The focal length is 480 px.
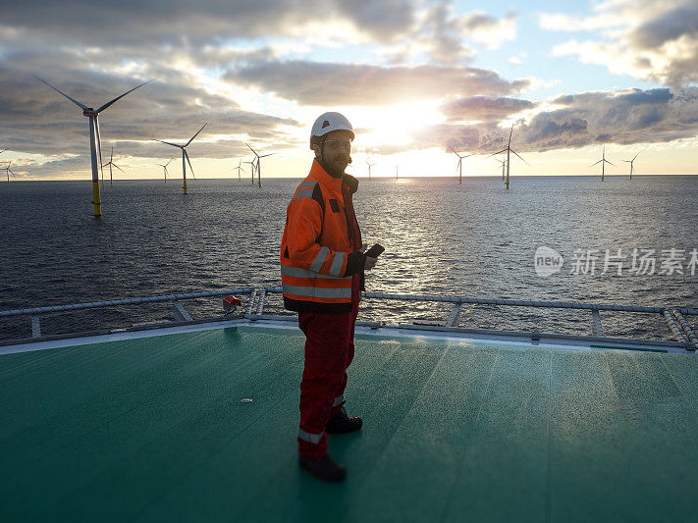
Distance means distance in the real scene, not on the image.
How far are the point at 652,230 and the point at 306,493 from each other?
73536 mm

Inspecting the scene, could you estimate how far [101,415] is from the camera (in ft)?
15.9

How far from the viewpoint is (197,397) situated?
525 centimetres

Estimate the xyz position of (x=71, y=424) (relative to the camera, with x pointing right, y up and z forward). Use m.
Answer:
(-2.66, -1.56, 4.66)

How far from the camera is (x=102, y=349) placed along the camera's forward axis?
6780mm

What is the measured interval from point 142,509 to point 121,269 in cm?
3929

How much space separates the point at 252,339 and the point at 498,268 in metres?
34.8

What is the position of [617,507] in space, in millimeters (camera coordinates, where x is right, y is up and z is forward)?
(1905, -1751, 3373)

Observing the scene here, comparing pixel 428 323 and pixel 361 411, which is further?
pixel 428 323

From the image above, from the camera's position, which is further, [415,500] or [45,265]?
[45,265]

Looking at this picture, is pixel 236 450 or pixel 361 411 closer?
pixel 236 450

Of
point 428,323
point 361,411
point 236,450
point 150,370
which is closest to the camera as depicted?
point 236,450

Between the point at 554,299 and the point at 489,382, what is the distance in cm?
2493

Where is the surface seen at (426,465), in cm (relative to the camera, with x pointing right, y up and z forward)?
(64, -167, 392)

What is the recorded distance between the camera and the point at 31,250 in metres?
47.5

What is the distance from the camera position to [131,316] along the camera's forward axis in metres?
27.9

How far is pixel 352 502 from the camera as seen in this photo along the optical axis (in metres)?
3.49

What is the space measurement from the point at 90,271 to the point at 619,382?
1574 inches

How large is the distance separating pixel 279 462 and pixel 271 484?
286 mm

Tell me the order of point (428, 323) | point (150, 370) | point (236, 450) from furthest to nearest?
point (428, 323)
point (150, 370)
point (236, 450)

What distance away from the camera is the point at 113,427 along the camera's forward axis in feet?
15.1

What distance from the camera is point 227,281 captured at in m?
34.4

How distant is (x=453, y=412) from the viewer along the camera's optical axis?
4.82m
